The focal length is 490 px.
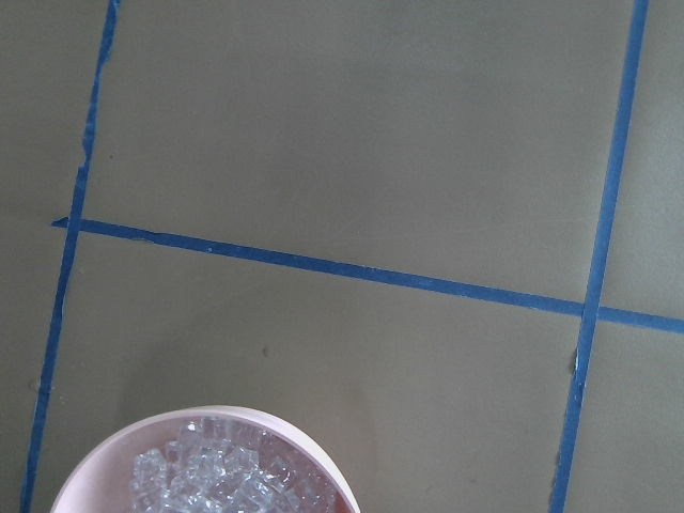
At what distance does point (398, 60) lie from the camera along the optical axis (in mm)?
378

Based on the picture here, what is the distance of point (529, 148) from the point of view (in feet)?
1.213

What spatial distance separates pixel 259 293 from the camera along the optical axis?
38.3 cm

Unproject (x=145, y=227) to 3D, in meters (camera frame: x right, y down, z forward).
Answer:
(-0.156, -0.022, 0.391)

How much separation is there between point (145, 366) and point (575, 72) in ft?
1.306

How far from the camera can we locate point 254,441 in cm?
34.0

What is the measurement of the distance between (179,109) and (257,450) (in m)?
0.264

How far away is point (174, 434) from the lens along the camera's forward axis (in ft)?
1.121

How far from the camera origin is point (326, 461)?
1.003 ft

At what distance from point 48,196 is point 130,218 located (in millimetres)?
72

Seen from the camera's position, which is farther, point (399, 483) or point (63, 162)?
point (63, 162)

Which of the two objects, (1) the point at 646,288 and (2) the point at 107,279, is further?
(2) the point at 107,279

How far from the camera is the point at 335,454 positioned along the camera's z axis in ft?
1.234

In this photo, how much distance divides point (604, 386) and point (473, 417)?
0.098m

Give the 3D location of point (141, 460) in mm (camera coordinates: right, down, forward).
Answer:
(-140, 143, 343)

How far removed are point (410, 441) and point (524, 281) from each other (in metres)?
0.147

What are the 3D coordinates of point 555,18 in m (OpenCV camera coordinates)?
(0.159, -0.177, 0.370)

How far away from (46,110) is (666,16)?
0.485 metres

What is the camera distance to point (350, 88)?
381 millimetres

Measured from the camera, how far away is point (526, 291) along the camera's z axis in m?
0.368

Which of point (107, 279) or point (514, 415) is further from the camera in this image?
point (107, 279)
